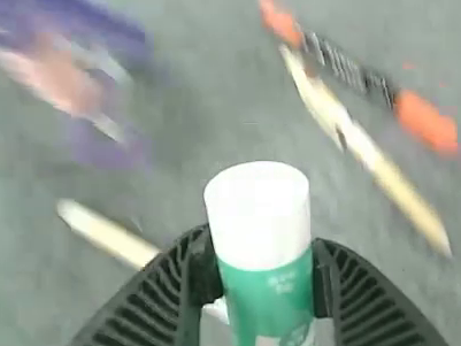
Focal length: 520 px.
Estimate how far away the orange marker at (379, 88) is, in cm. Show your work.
Actual size ≈ 15.3 cm
Edge pixels: (258, 4), (457, 143)
Size in the image = √((457 − 258)² + (143 − 4)²) = 243 px
Distance = focal length × actual size ÷ size in the image = 520 × 15.3 ÷ 243 = 32.7 cm
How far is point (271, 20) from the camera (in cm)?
31.9
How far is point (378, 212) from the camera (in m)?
0.31
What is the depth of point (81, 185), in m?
0.29
